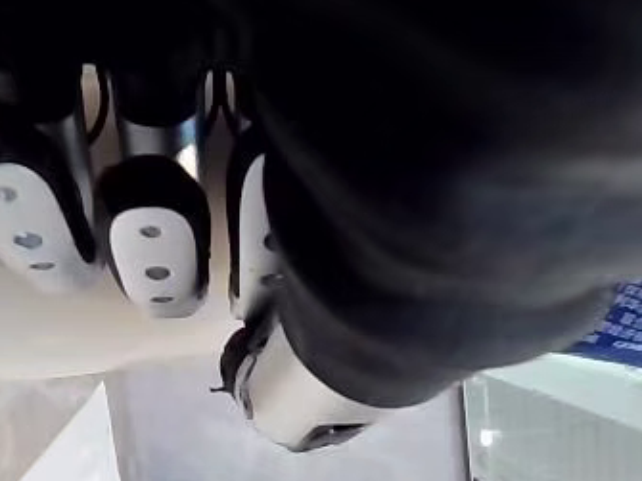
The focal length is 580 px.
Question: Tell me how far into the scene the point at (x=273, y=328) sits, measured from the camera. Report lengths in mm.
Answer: 101 mm

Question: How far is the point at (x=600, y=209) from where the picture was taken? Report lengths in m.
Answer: 0.066 m

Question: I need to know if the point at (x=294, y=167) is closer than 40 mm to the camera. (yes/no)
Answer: no

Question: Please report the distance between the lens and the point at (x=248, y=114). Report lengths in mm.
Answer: 93 mm

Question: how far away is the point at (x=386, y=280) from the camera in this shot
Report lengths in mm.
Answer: 71 mm

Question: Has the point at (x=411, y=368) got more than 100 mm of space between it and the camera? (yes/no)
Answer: no

